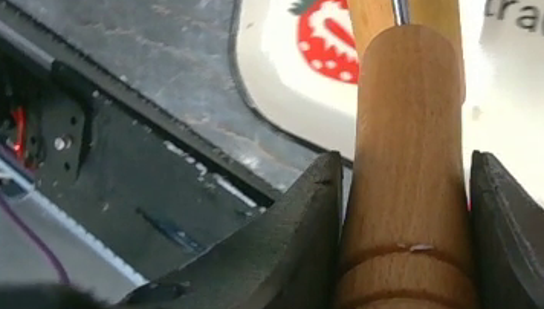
Give me the range from the camera to pixel (x=482, y=248). A rough figure will do. Answer in a sentence.
Looking through the camera, pixel (x=482, y=248) is about 0.11 metres away.
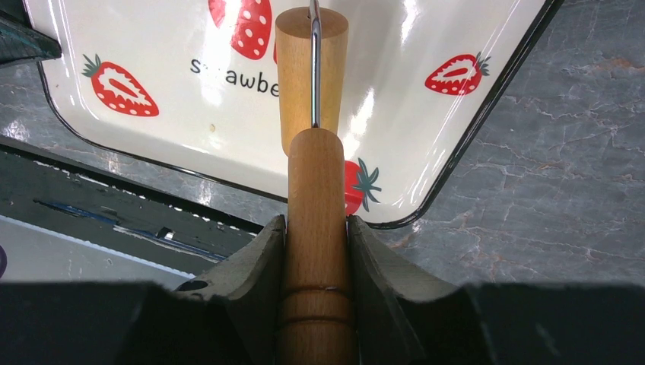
Give me the range from the camera to pixel (x=567, y=141). A rough figure will do. Answer in a sentence.
Looking through the camera, pixel (x=567, y=141) is about 0.27 metres away.
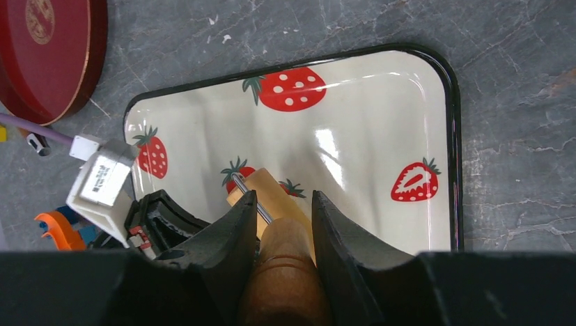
Give me the range from the camera to pixel (x=267, y=50). A rough figure will do. Answer in a sentence.
Looking through the camera, pixel (x=267, y=50) is about 0.28 metres away.
